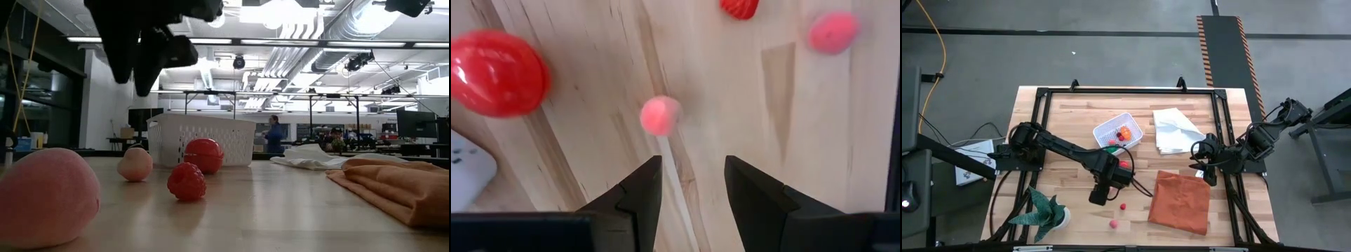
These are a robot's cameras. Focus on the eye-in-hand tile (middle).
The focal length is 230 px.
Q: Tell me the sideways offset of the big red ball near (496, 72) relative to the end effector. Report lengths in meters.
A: left 0.115
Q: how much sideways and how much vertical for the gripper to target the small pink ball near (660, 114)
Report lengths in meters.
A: left 0.023, up 0.007
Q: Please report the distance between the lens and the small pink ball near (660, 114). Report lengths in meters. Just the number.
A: 0.167
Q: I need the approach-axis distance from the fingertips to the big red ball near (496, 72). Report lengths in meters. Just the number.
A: 0.037
